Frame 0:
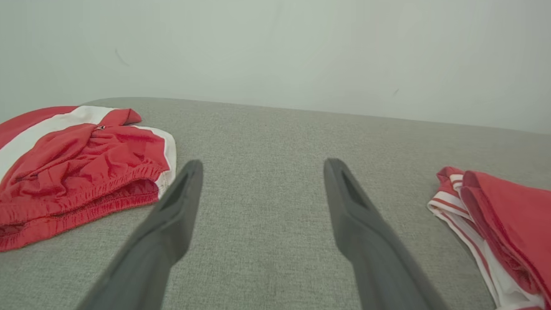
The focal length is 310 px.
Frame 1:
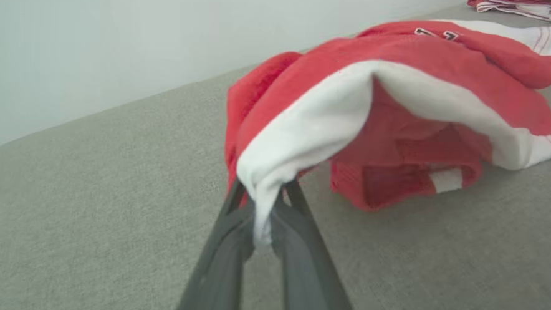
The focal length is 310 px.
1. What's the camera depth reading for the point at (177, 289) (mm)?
172 millimeters
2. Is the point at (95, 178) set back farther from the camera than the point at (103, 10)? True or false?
false
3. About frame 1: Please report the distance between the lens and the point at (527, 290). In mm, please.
155 millimeters
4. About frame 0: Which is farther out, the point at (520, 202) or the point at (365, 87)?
the point at (365, 87)
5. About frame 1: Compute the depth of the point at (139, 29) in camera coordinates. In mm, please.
491 millimeters
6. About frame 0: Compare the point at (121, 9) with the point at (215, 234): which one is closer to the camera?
the point at (215, 234)
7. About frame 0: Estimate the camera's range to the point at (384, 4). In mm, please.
571 millimeters
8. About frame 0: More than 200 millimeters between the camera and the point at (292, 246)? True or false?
true
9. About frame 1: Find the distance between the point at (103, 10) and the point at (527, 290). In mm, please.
587 millimeters
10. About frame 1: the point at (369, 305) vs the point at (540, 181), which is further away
the point at (540, 181)
